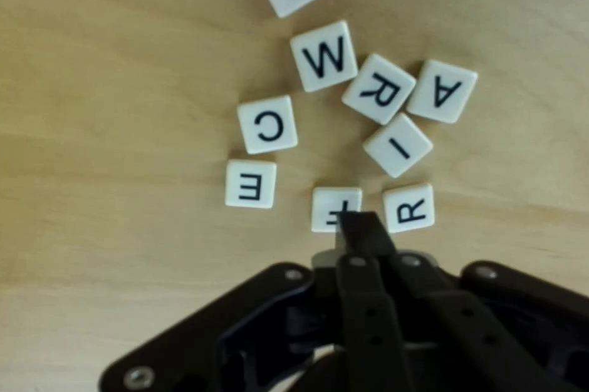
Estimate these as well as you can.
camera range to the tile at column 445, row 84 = 0.155 m.
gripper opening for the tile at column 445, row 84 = 0.018 m.
